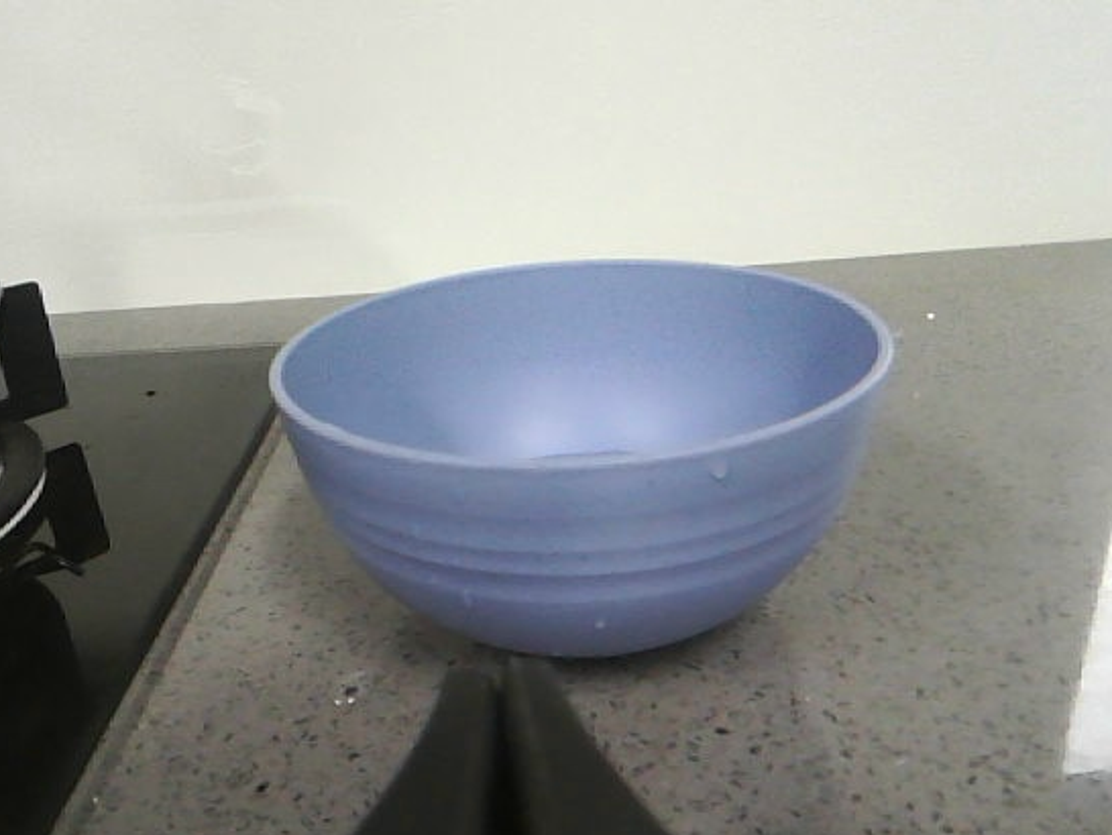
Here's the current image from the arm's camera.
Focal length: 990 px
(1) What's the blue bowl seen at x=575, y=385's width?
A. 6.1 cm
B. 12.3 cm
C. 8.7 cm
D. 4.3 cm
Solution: B
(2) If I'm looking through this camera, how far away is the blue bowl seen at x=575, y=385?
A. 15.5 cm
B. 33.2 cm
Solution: B
